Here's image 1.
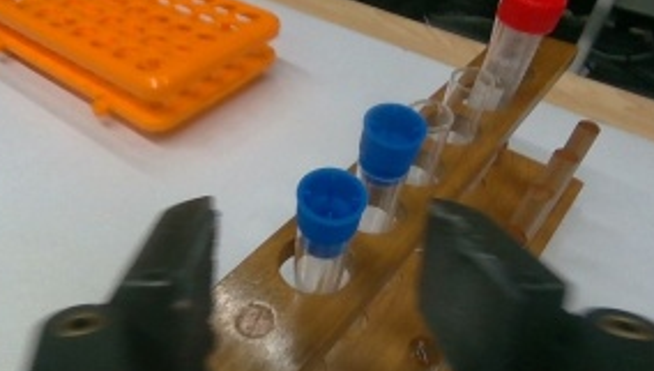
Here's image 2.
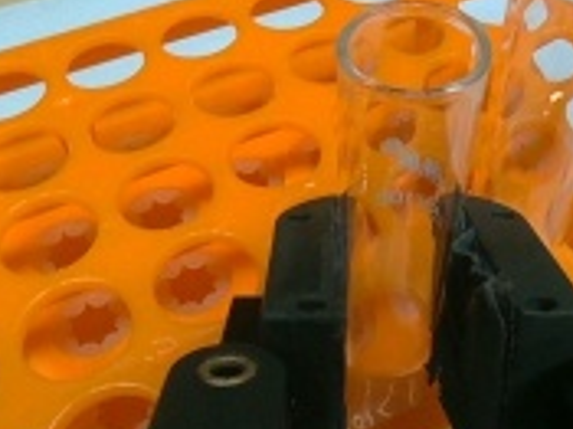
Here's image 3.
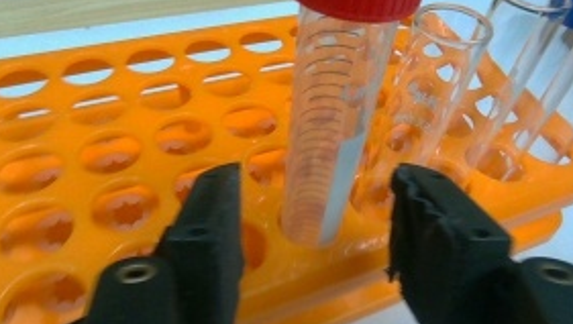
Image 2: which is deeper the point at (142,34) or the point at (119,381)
The point at (142,34)

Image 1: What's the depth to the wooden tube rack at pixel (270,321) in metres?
0.13 m

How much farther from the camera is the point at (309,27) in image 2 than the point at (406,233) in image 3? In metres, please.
0.08 m

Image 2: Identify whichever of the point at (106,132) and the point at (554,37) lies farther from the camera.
The point at (106,132)

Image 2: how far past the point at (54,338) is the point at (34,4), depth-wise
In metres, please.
0.15 m

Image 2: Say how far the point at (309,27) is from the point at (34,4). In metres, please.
0.14 m

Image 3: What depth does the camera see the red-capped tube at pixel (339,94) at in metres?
0.08 m

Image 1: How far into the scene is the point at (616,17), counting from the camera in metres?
1.94 m

